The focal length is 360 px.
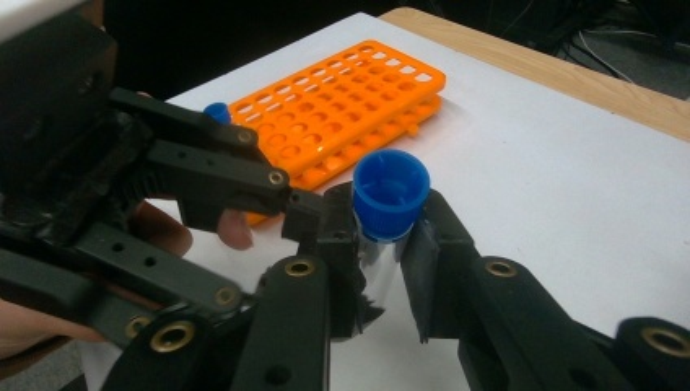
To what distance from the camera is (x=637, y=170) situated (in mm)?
305

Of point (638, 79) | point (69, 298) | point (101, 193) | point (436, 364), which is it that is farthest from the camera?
point (638, 79)

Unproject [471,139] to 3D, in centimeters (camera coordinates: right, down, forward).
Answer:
(12.7, -5.6, 35.5)

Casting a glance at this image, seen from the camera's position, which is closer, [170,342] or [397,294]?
[170,342]

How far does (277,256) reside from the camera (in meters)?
0.290

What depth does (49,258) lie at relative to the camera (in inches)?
4.06

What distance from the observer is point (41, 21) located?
9.5 centimetres

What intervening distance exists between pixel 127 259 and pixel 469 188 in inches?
10.87

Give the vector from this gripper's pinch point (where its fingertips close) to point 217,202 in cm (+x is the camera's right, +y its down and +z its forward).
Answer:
(-6.1, -0.3, 3.3)

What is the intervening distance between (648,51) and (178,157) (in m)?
1.979

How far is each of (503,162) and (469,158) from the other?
3.1 cm

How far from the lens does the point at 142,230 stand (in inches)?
6.68

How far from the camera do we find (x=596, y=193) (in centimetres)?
29.4

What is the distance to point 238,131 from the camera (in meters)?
0.144

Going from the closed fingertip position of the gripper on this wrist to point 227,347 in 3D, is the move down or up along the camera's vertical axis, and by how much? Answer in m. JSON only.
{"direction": "down", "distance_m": 0.020}

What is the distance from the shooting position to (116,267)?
99 mm

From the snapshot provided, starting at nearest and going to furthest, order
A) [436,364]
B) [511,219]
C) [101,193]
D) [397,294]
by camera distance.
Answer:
[101,193] → [436,364] → [397,294] → [511,219]

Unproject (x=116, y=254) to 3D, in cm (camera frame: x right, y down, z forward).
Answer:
(-6.5, 1.7, 10.0)

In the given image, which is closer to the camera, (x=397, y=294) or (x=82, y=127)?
(x=82, y=127)

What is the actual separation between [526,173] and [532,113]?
0.091 meters

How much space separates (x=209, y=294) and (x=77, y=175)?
59 mm

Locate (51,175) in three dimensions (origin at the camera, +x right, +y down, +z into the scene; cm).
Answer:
(-9.2, -0.6, 11.0)

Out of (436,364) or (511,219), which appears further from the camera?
(511,219)

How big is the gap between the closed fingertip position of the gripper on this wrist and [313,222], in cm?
2.6

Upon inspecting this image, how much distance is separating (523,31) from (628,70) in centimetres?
45.0

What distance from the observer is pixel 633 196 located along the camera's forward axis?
11.33 inches

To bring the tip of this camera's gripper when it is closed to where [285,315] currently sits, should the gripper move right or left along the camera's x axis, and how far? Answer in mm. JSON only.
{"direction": "left", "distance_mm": 18}
